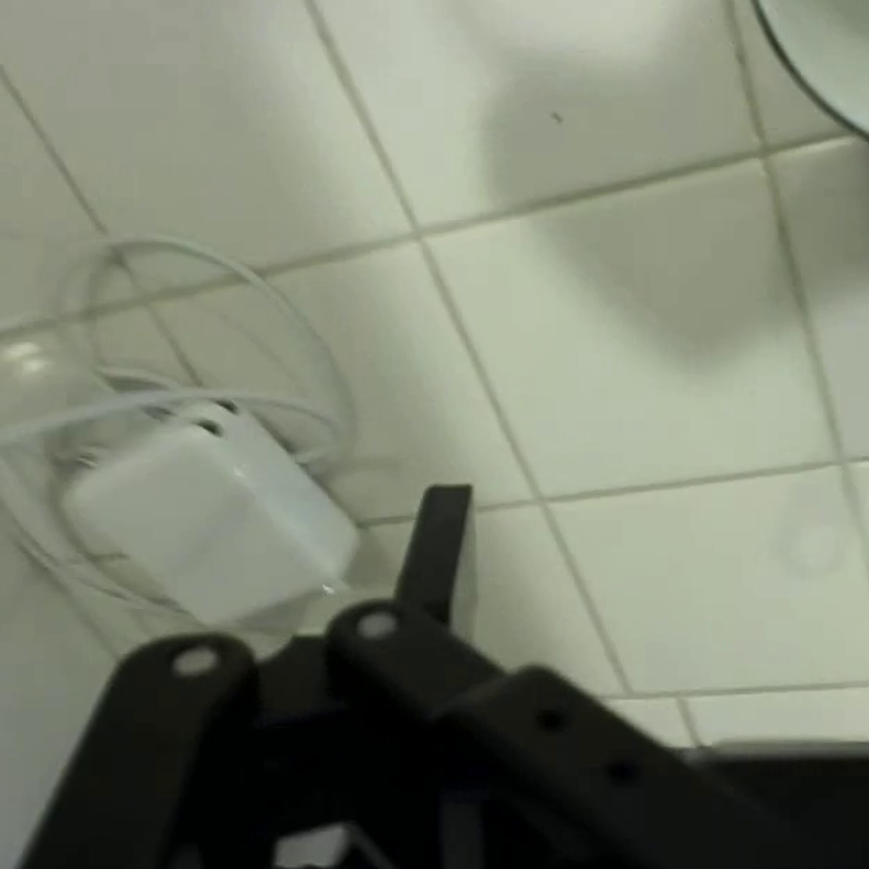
Is the white charger over 5 inches wide?
[A] Yes
[B] No
Answer: B
which way would the white charger have to go, left or right, to be in the middle of the frame horizontally?
[A] left
[B] right
Answer: B
